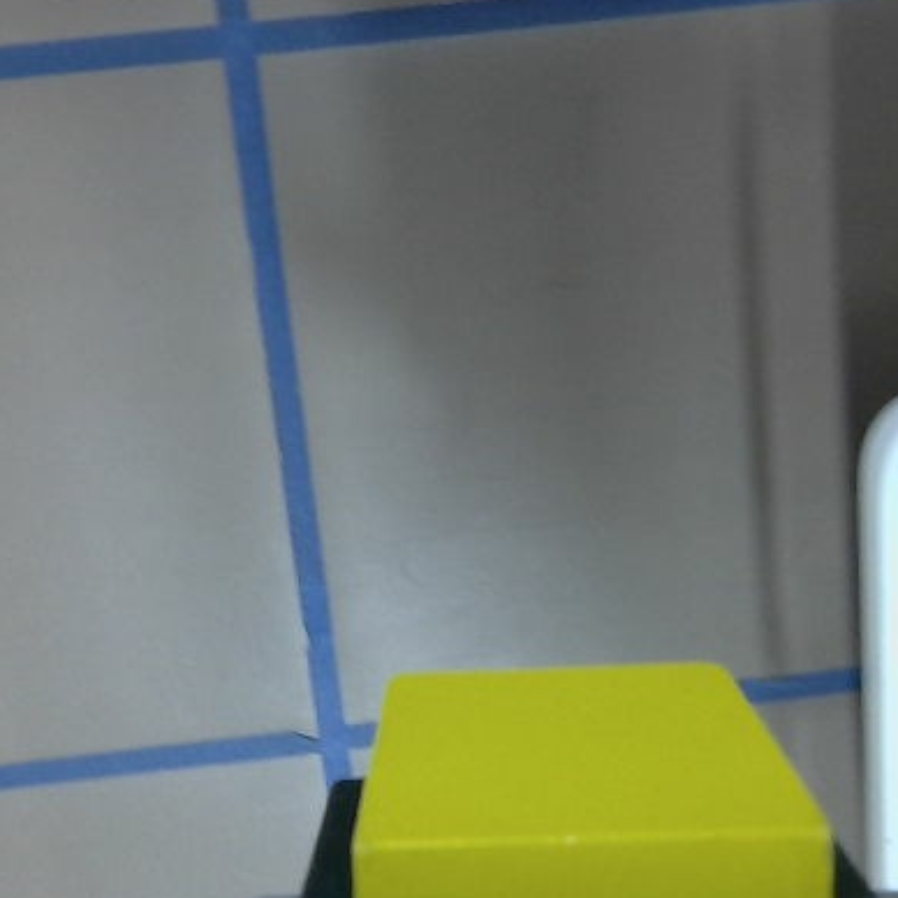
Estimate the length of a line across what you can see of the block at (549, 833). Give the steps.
Actual span ≈ 5.0 cm
Opposite edges: (357, 833), (829, 833)
Apparent span = 829 - 357 = 472 px
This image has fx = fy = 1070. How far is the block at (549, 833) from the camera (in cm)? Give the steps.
Depth = focal length · actual span / apparent span = 1070 · 5.0 / 472 = 11.3 cm
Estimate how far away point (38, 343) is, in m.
0.349
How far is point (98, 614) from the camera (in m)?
0.372
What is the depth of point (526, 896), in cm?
11.1
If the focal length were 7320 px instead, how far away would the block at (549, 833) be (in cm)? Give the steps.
Depth = focal length · actual span / apparent span = 7320 · 5.0 / 472 = 77.5 cm
